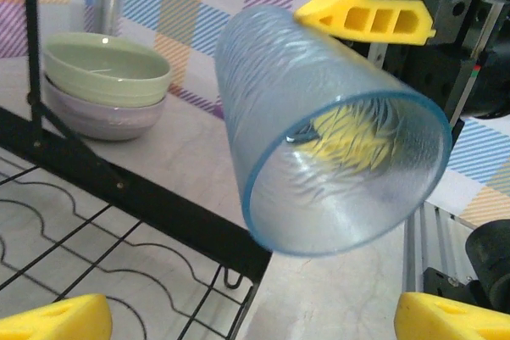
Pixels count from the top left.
Input: How far into the scene is the pale green bowl at <124, 85>, counting from the camera (inches)?
Output: 15.1 inches
Input: Tell me whether the jaws would still fall short of the rack at <174, 249> once pushed 10 inches along their axis. Yes or no?
Output: No
Input: Need the vertical delta between the gripper's pointing axis and the pale green bowl at <124, 85> in end-effector coordinates. I need it in inches.
Output: Up 0.4 inches
